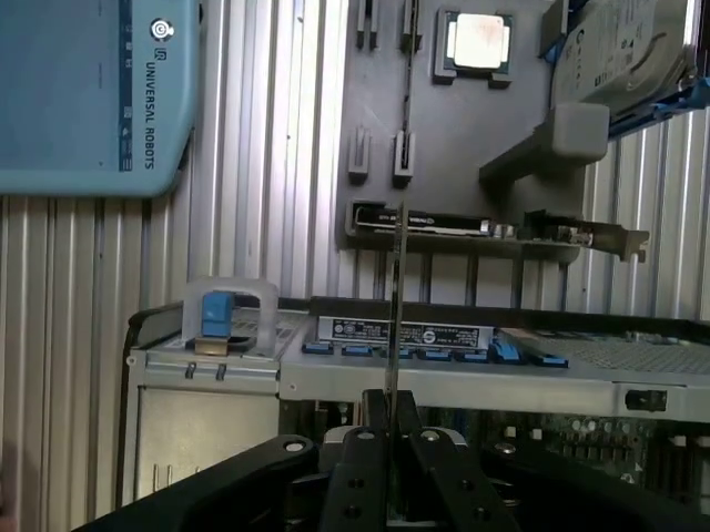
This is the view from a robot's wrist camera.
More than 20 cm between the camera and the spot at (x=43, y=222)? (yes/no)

yes

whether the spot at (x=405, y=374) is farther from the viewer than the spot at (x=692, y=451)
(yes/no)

no

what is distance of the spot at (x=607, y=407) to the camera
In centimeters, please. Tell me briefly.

Roughly 20.3 cm.

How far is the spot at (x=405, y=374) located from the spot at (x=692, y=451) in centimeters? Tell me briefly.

Approximately 31.4 cm.

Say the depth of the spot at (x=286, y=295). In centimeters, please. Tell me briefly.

It's 37.2 cm away.

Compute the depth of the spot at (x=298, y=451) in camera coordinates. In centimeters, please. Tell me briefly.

Somewhere near 9.9 cm.

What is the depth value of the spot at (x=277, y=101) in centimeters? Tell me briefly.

36.8 cm from the camera.

